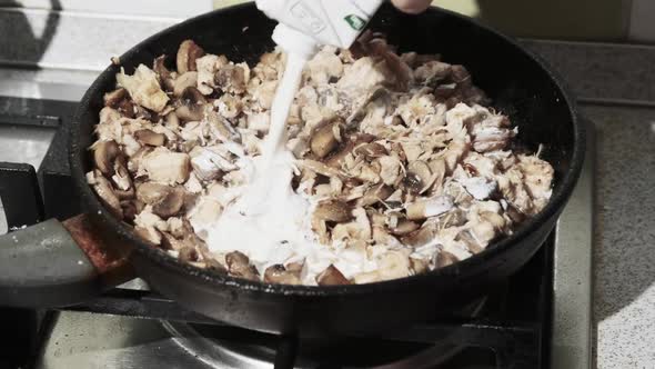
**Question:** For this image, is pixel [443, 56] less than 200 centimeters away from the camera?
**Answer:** yep

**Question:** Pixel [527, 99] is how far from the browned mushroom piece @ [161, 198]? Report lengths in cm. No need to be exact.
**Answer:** It comes to 21 centimeters.

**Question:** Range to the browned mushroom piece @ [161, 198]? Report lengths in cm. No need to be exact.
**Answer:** Approximately 72 centimeters.

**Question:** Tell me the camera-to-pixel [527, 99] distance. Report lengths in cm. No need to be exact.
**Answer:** I'd estimate 77 centimeters.

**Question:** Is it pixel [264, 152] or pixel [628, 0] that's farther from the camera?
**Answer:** It's pixel [628, 0].

